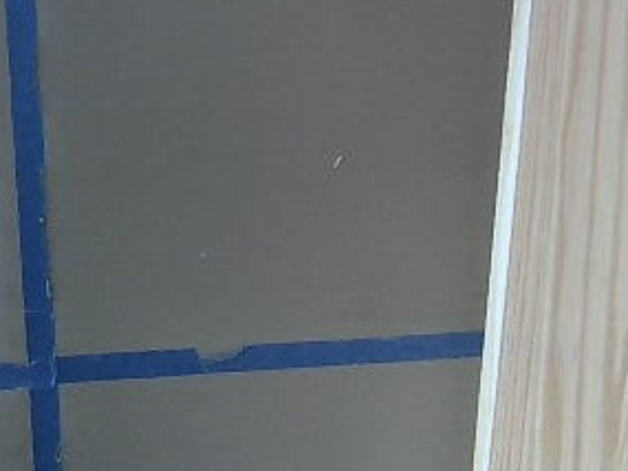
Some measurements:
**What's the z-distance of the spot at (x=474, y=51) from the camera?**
14.5 in

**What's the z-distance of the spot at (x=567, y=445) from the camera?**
12.1 in

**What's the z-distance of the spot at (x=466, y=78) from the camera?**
14.6 in

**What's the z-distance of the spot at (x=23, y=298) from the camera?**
13.9 in

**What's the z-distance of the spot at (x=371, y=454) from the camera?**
15.1 in

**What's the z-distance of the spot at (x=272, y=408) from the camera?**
14.7 in

